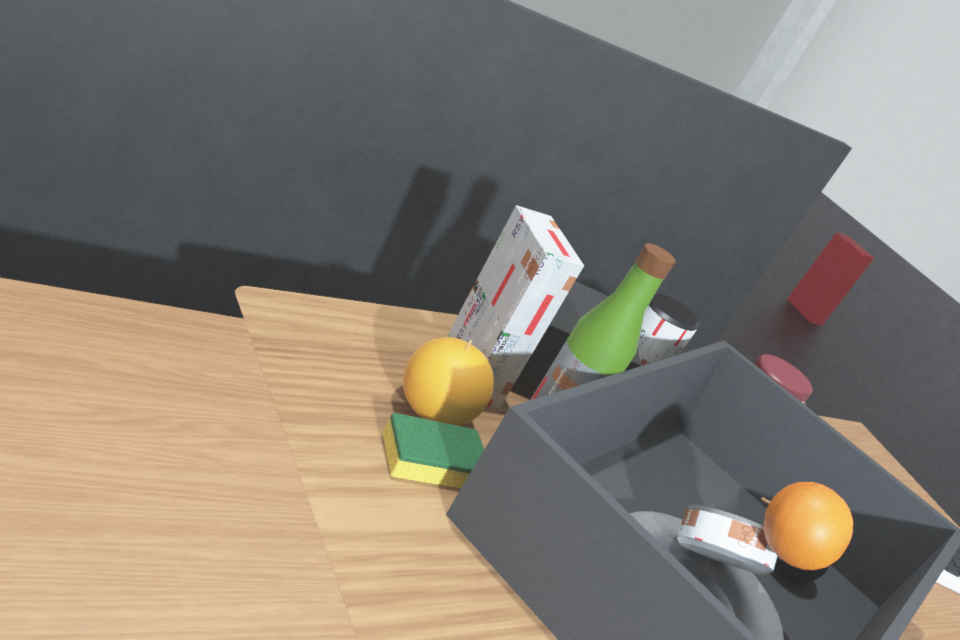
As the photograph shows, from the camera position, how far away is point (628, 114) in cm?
121.9

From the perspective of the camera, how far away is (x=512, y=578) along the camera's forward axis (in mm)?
684

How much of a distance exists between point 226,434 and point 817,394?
2.714 meters

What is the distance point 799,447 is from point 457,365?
0.399 metres

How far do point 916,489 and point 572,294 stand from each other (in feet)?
1.943

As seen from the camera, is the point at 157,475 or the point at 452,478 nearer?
the point at 157,475

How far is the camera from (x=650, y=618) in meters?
0.610

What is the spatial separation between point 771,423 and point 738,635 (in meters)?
0.412

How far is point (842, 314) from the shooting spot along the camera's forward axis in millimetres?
3958

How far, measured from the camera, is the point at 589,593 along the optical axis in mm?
640

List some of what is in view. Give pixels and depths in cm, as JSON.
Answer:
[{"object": "sponge", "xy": [430, 450], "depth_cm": 74.0}]

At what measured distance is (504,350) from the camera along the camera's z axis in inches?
33.15

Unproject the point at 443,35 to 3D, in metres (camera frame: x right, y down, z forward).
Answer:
(-0.044, -0.344, 1.060)

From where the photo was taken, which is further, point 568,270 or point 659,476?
point 659,476

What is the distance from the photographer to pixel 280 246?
3.818 ft

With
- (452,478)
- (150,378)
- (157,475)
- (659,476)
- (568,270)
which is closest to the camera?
(157,475)

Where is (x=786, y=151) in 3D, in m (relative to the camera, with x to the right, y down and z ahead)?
(0.475, -0.261, 1.358)

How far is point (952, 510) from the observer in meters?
2.734
